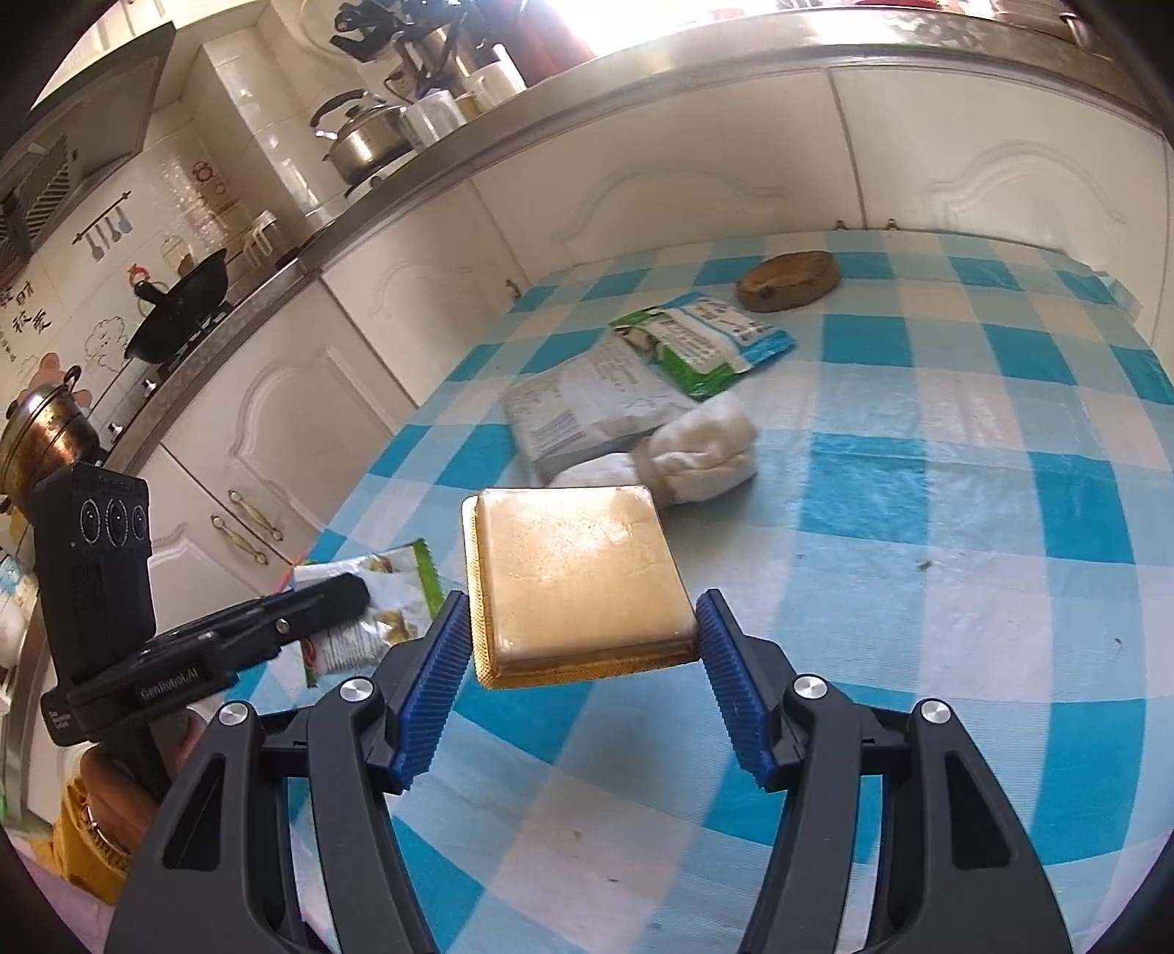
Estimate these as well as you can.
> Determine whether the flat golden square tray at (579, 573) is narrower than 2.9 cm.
No
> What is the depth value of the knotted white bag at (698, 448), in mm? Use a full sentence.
Seen from the camera, the knotted white bag at (698, 448) lies at a depth of 170 mm.
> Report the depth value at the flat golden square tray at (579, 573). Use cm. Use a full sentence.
From where the picture was taken, the flat golden square tray at (579, 573) is about 11.6 cm away.
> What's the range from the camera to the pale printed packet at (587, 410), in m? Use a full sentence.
The distance between the lens and the pale printed packet at (587, 410) is 0.230 m.
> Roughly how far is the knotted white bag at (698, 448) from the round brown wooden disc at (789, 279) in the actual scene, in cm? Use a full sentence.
The real-world distance between the knotted white bag at (698, 448) and the round brown wooden disc at (789, 279) is approximately 18.3 cm.
